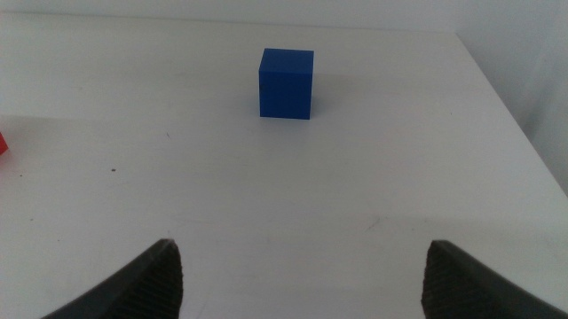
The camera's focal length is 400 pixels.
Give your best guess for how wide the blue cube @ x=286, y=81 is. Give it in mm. 50 mm
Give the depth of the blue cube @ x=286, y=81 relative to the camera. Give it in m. 0.384 m
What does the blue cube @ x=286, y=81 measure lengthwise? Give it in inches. 2.8 in
